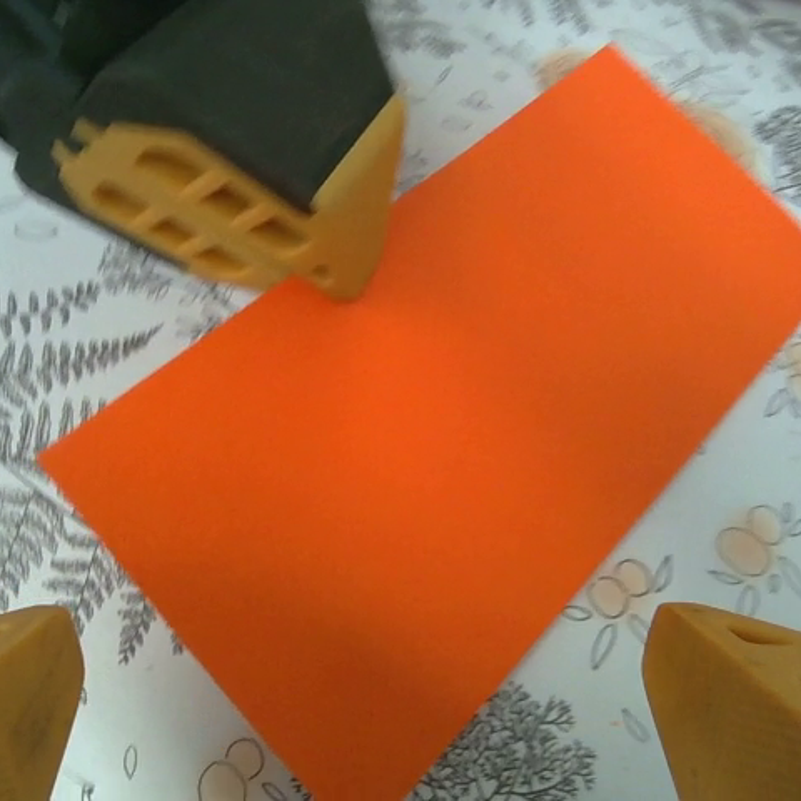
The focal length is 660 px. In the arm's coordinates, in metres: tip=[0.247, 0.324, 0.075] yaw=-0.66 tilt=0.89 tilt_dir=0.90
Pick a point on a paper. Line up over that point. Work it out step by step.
Paper: pixel (362, 496)
Going straight down, the gripper lands at: (359, 659)
Gap right in the image ≈ 0.001 m
Gap up in the image ≈ 0.033 m
Image right, in the arm's axes = (cos(yaw), sin(yaw)) = (cos(-0.66), sin(-0.66)) = (0.790, -0.613)
Image up, in the arm's axes = (-sin(yaw), cos(yaw)) = (0.613, 0.790)
Move = gap right × image right + gap up × image up = 0.001 × (0.790, -0.613) + 0.033 × (0.613, 0.790) = (0.021, 0.025) m
Goal = tip + move = (0.247, 0.324) + (0.021, 0.025) = (0.268, 0.349) m
Distance to move = √(0.021² + 0.025²) = 0.033 m
Lined up already (within 0.02 m)? 0.033 ≥ 0.02, so no
